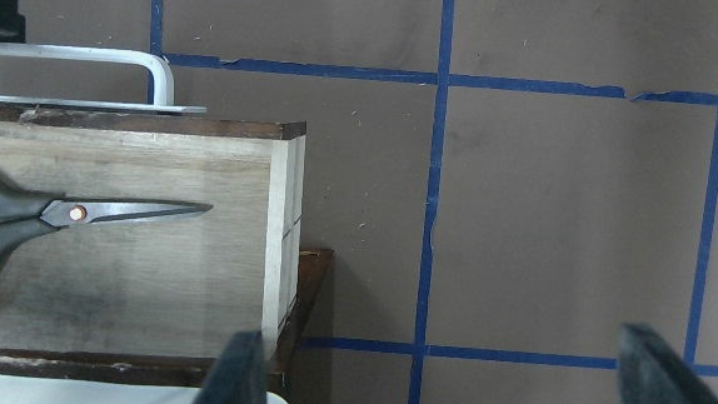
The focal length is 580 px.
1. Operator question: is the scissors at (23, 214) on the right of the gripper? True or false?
false
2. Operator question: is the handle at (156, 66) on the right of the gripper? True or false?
false
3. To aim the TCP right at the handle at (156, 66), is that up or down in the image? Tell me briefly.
It's up.
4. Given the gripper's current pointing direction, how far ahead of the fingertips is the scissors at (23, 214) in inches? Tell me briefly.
About 6.9in along the axis.
